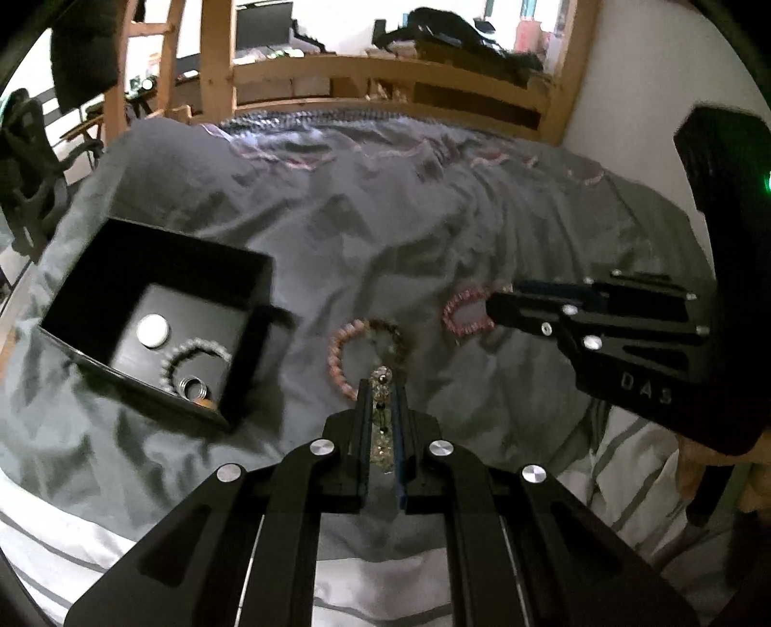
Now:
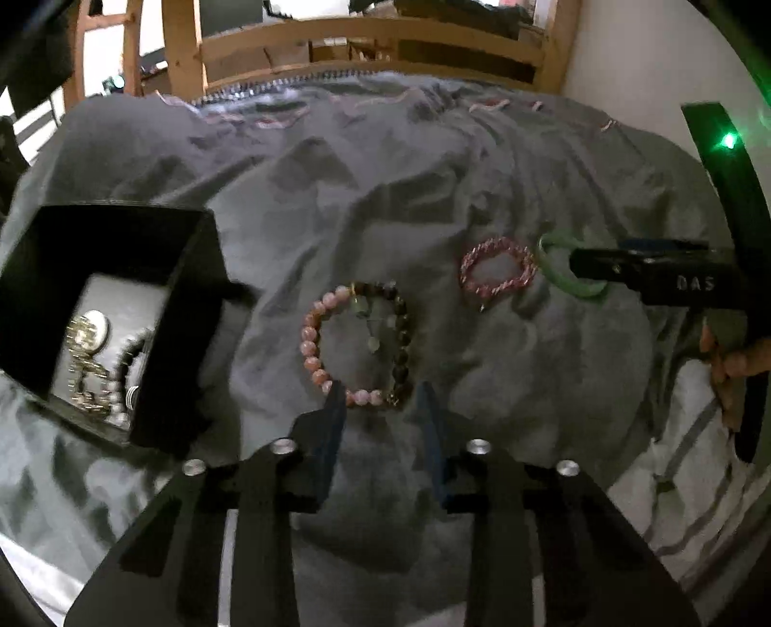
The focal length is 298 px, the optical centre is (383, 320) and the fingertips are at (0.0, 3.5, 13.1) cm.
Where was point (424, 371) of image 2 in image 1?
[412, 382]
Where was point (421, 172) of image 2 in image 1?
[423, 235]
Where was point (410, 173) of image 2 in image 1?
[414, 235]
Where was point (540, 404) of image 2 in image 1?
[493, 413]
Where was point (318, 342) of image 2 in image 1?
[340, 357]
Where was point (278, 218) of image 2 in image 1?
[311, 261]
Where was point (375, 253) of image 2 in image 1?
[384, 298]
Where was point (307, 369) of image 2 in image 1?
[331, 375]
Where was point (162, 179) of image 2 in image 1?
[211, 211]
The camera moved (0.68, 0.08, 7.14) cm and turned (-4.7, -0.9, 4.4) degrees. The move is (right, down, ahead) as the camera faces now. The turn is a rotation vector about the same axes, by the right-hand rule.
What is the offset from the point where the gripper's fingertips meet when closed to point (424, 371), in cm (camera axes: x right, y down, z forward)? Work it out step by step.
Match in image 1: (412, 382)
Lens distortion: too large to triangulate
Depth ≈ 15.4 cm
Right of the camera = (x - centre x) · depth / focal length = (424 - 383) · 15.4 / 298 = 2.1 cm
Down from the camera = (y - centre y) · depth / focal length = (371 - 320) · 15.4 / 298 = 2.6 cm
From the fingertips = (right, down, depth) - fingertips = (2.1, 2.6, 15.4) - (0.0, 3.5, 13.1) = (2.1, -0.9, 2.3) cm
Is that point where the fingertips would close? no
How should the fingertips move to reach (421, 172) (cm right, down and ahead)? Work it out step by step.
Match in image 1: (423, 235)
Lens distortion: too large to triangulate
Depth ≈ 19.7 cm
Right of the camera ≈ 2.8 cm
Down from the camera ≈ -10.8 cm
From the fingertips = (right, down, depth) - fingertips = (2.8, -10.8, 19.7) - (0.0, 3.5, 13.1) = (2.8, -14.3, 6.6) cm
Is that point where the fingertips would close? no
